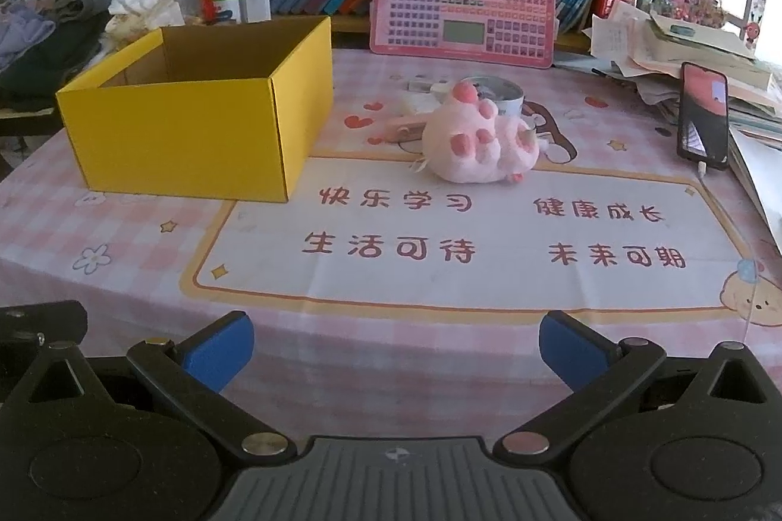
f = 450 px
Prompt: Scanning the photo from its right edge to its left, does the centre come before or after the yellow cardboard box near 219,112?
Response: before

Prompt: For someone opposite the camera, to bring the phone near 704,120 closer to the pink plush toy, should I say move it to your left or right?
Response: right

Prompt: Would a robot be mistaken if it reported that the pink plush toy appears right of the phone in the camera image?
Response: yes

